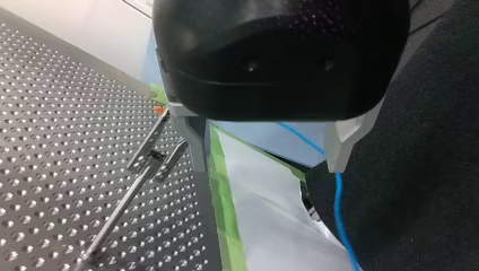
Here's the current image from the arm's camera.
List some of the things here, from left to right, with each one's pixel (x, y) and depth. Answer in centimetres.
- silver metal bracket: [148, 163]; 26.7 cm
- green tape: [158, 93]; 68.8 cm
- green tape: [233, 255]; 44.1 cm
- black fabric: [411, 198]; 67.9 cm

